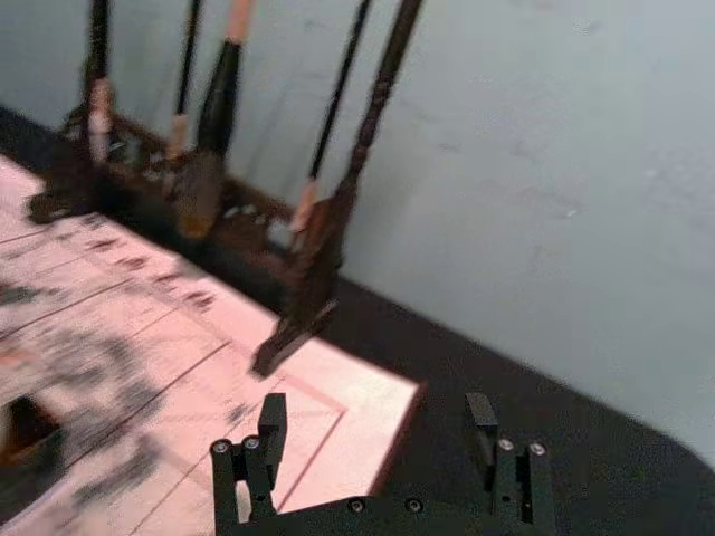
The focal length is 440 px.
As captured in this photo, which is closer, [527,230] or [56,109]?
[527,230]

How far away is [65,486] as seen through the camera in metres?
0.21

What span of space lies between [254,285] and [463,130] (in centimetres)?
22.9

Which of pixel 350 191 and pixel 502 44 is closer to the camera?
pixel 350 191

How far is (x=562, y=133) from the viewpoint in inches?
13.84

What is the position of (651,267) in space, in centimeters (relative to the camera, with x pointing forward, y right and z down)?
(36.0, 24.5, -0.1)

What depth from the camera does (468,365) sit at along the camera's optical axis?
15.54 inches

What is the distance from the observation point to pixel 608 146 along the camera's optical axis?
34.3 centimetres

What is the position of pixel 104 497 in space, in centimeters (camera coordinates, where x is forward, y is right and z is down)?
(21.3, -12.2, 11.2)

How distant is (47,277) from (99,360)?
0.10 m

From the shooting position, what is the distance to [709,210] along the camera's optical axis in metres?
0.33

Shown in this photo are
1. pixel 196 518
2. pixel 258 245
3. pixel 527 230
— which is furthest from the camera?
pixel 527 230

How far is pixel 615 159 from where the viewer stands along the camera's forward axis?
344mm

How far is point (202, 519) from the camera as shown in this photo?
0.22m

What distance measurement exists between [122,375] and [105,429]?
0.131ft

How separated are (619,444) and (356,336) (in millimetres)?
239

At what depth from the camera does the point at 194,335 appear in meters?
0.32

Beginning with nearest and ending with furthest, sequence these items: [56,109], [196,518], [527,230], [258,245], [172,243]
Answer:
[196,518] < [258,245] < [527,230] < [172,243] < [56,109]

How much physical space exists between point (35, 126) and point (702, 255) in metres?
0.71

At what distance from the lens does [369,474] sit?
0.27 meters

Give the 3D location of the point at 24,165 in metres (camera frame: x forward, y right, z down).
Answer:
(0.453, -0.344, -0.107)

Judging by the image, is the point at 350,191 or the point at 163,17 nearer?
the point at 350,191

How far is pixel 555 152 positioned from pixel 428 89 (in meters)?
0.12
